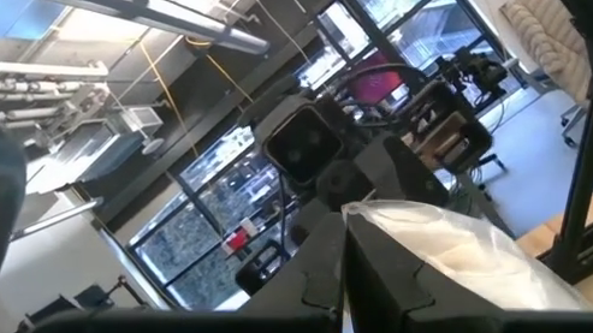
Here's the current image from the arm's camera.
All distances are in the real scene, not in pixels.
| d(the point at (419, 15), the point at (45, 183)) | 179.4in |
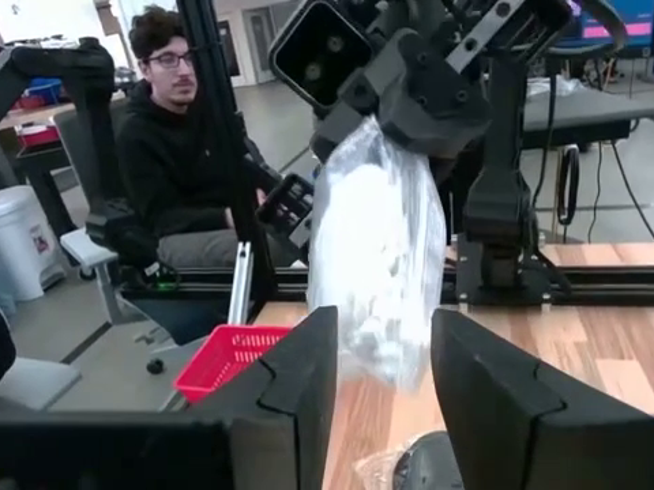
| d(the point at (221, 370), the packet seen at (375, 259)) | 19.0in |
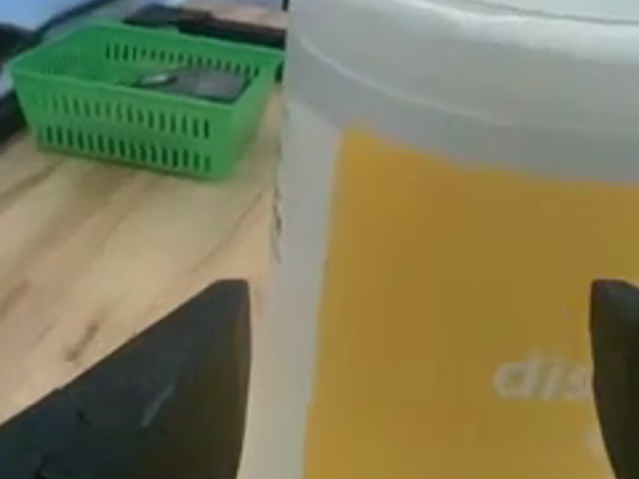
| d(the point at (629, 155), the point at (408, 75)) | 1.7in |
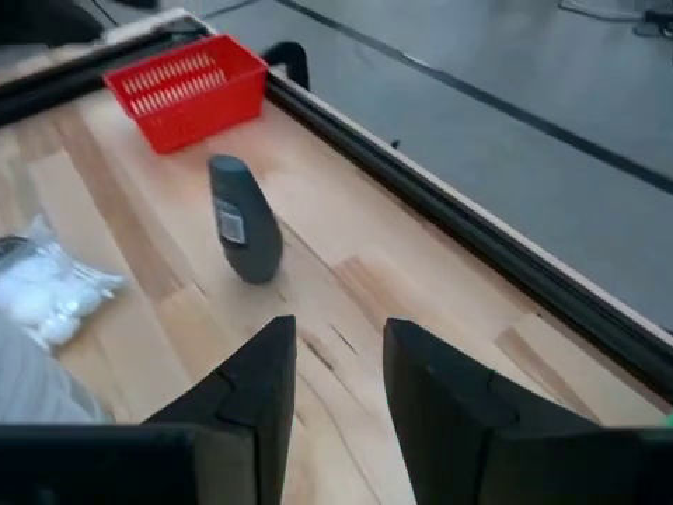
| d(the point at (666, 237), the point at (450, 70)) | 49.2in |
